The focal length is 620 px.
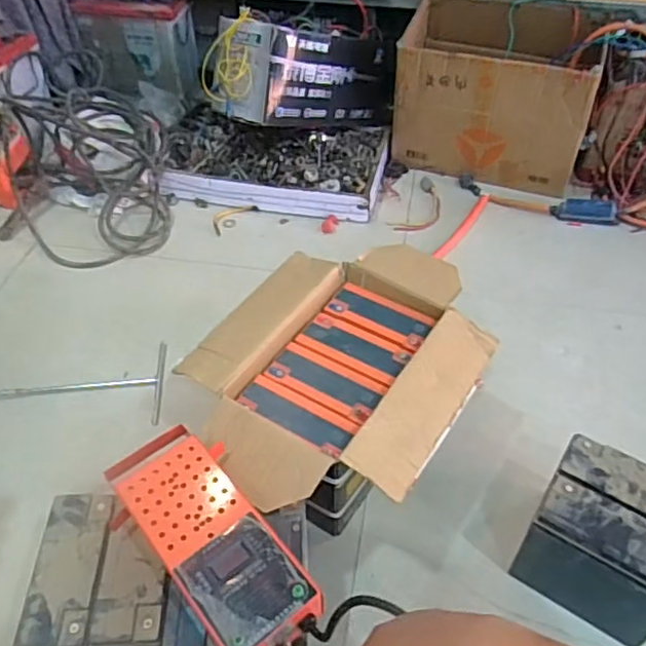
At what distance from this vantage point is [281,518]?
759 millimetres

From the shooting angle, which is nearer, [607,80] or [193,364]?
[193,364]

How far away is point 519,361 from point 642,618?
47.1 cm

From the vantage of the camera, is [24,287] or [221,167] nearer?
[24,287]

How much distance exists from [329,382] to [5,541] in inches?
20.32

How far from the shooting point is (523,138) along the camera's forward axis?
1.364m

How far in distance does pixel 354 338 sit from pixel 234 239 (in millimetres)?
533

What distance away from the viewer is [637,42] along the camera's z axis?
1292 millimetres

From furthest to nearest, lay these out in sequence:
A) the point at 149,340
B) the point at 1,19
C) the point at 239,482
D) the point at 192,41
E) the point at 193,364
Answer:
the point at 192,41, the point at 1,19, the point at 149,340, the point at 193,364, the point at 239,482

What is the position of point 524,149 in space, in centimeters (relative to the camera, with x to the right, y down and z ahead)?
(45.2, -39.0, 138.7)

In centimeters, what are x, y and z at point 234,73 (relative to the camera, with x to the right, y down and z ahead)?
(-18.4, -52.1, 130.2)

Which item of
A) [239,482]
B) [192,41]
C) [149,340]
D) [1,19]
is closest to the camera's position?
[239,482]

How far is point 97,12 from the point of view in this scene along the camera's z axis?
1.571m

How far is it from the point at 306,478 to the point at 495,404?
0.408 meters

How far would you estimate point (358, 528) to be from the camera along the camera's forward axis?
919 mm

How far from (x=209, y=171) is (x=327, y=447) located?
0.859m

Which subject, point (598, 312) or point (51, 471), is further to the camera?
point (598, 312)

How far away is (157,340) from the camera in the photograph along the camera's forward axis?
1179 millimetres

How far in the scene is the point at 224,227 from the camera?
1.401 meters

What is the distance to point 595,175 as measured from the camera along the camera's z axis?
142.4 centimetres

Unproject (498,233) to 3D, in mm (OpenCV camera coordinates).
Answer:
(398, -202, 1400)

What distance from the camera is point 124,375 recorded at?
1.128 metres

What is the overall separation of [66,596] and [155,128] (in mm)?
1131
